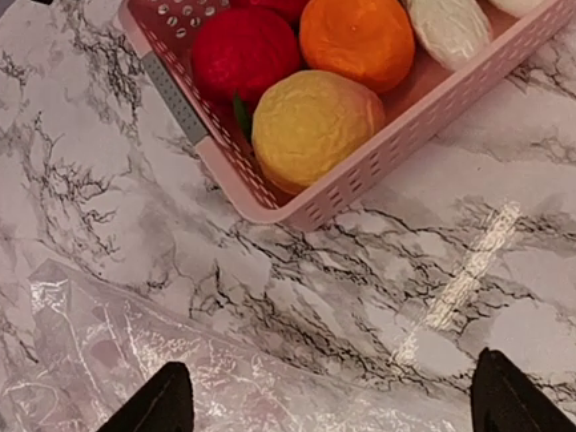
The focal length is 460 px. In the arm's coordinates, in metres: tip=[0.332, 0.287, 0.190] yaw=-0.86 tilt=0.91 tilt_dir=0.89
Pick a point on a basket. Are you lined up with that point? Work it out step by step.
Basket: at (161, 17)
Going straight down, the gripper lands at: (392, 365)
Gap right in the image ≈ -0.144 m
Gap up in the image ≈ 0.232 m
Image right, in the arm's axes = (cos(yaw), sin(yaw)) = (cos(-0.86), sin(-0.86)) = (0.652, -0.758)
Image up, in the arm's axes = (-sin(yaw), cos(yaw)) = (0.758, 0.652)
Move = gap right × image right + gap up × image up = -0.144 × (0.652, -0.758) + 0.232 × (0.758, 0.652) = (0.082, 0.260) m
Goal = tip + move = (0.332, 0.287) + (0.082, 0.260) = (0.414, 0.547) m
Distance to move = √(0.082² + 0.260²) = 0.273 m
Lined up (within 0.02 m)? 0.273 ≥ 0.02, so no
